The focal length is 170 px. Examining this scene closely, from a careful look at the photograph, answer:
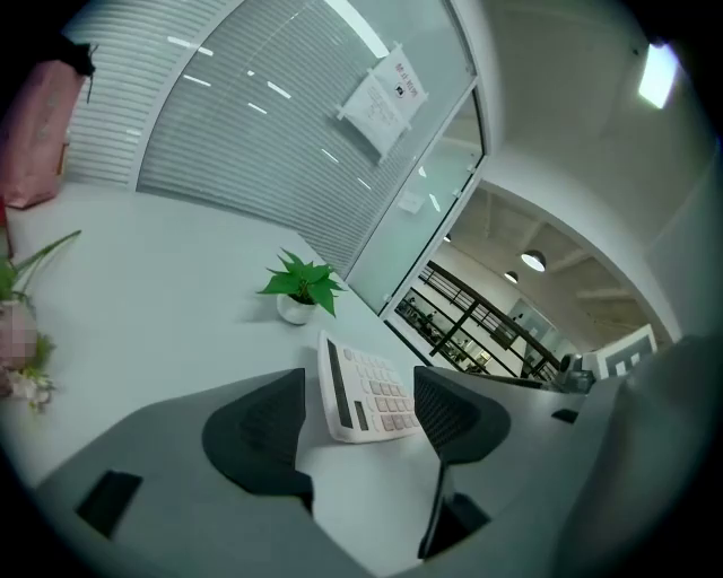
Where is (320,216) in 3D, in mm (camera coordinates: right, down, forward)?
(-199, -358, 780)

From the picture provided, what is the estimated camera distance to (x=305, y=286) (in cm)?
22.1

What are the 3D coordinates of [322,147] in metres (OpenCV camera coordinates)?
(-0.157, -0.577, 0.564)

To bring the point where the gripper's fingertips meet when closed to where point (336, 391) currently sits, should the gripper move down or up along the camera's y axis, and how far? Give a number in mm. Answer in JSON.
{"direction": "down", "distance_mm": 42}

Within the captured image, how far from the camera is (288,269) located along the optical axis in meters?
0.228

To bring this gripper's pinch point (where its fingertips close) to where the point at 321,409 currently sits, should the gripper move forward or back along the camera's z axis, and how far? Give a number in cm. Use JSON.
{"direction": "forward", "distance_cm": 5.0}

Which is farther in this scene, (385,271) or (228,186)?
(385,271)

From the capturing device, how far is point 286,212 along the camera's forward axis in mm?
658

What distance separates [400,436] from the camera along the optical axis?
157mm

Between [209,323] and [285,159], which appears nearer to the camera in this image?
[209,323]

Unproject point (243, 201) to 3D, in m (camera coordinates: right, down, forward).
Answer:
(-0.433, -0.325, 0.514)

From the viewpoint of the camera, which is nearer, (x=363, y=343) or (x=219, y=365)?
(x=219, y=365)

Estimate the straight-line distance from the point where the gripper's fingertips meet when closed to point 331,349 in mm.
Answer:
94

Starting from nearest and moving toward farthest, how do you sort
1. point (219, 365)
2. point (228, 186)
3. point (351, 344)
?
point (219, 365), point (351, 344), point (228, 186)

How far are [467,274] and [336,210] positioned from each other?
498.4cm

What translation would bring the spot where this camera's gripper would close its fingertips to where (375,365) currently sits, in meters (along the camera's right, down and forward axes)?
(0.013, 0.056, 0.123)

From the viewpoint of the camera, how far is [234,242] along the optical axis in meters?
0.347

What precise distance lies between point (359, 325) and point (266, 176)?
2.045 feet

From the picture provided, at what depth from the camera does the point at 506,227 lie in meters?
3.637

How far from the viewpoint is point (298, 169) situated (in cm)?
57.3

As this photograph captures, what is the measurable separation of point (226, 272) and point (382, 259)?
198.2cm

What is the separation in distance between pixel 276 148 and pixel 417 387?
2.471ft

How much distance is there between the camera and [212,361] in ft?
0.438

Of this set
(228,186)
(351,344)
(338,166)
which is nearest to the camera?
(351,344)

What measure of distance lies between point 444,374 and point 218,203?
2.455 feet

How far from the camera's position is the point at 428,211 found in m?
1.793

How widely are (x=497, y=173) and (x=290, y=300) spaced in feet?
8.688
